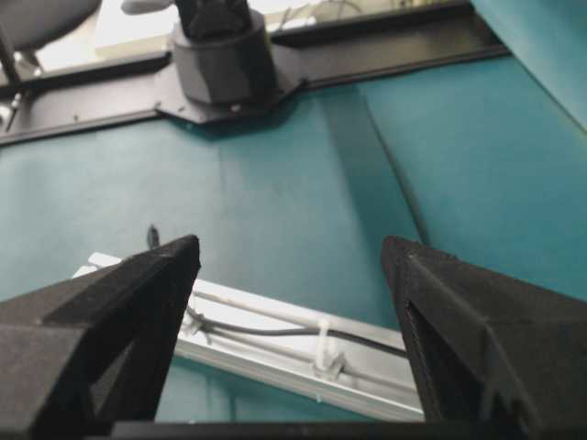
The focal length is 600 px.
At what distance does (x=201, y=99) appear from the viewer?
2.493ft

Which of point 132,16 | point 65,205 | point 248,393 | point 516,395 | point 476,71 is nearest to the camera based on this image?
point 516,395

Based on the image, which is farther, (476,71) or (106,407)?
(476,71)

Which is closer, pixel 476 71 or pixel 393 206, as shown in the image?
pixel 393 206

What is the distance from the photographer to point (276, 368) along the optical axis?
44.3 cm

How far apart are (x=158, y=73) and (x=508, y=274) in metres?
0.552

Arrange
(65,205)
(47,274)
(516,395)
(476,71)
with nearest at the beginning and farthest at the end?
(516,395) → (47,274) → (65,205) → (476,71)

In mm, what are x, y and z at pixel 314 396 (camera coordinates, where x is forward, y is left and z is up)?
(448, -18, -126)

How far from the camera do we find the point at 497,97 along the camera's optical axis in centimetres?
72.4

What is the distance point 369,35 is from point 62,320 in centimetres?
85.8

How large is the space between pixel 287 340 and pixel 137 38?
83.7 centimetres

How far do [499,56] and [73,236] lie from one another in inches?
23.01

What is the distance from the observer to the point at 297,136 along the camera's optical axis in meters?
0.712

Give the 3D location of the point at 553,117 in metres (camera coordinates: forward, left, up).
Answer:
(0.680, -0.300, 0.127)

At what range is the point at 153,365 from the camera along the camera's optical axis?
0.129 meters

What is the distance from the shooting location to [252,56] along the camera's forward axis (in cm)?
73.2

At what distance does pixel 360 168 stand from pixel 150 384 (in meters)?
0.544

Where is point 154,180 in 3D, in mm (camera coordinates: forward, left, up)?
(682, 155, 56)

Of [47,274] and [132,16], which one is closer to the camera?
[47,274]

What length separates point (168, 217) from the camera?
630 millimetres

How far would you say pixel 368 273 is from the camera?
538 millimetres

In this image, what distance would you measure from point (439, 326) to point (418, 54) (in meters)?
0.767

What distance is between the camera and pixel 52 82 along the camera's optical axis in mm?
890
